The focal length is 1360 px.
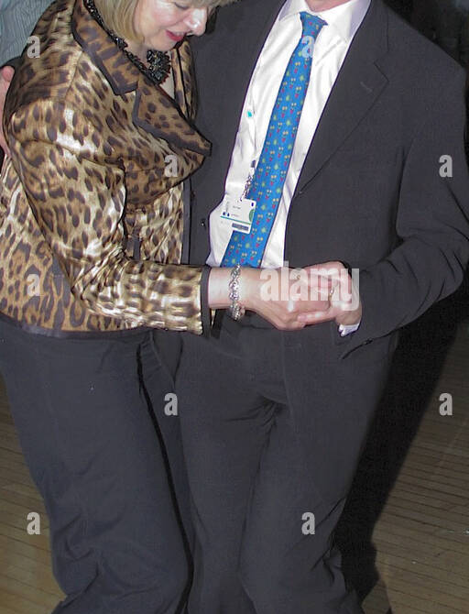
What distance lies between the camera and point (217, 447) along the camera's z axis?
7.76 ft

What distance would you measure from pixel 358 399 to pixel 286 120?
49cm

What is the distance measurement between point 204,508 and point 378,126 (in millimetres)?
729

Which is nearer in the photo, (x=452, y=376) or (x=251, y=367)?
(x=251, y=367)

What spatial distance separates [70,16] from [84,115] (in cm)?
19

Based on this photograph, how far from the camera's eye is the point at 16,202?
2.23 metres

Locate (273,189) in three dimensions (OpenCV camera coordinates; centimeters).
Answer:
(7, -20, 229)

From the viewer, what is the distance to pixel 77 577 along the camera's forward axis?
92.6 inches

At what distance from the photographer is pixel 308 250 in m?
2.30

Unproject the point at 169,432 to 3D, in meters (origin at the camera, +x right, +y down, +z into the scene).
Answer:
(-0.12, 0.22, 2.43)

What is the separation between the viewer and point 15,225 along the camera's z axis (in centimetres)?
223

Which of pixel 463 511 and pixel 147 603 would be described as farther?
pixel 463 511

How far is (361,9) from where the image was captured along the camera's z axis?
234 cm

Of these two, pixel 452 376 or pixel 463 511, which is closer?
pixel 463 511

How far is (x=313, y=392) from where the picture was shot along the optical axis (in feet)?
7.52

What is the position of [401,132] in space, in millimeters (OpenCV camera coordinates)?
(282, -295, 2292)

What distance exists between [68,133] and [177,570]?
76 centimetres

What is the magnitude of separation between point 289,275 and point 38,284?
41cm

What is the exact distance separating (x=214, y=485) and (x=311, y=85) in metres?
0.71

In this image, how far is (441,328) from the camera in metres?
6.22

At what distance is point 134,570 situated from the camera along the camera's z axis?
7.47 ft

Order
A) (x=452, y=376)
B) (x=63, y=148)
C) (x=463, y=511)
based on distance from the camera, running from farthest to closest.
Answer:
(x=452, y=376), (x=463, y=511), (x=63, y=148)

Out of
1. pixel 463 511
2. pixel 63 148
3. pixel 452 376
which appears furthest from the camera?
pixel 452 376
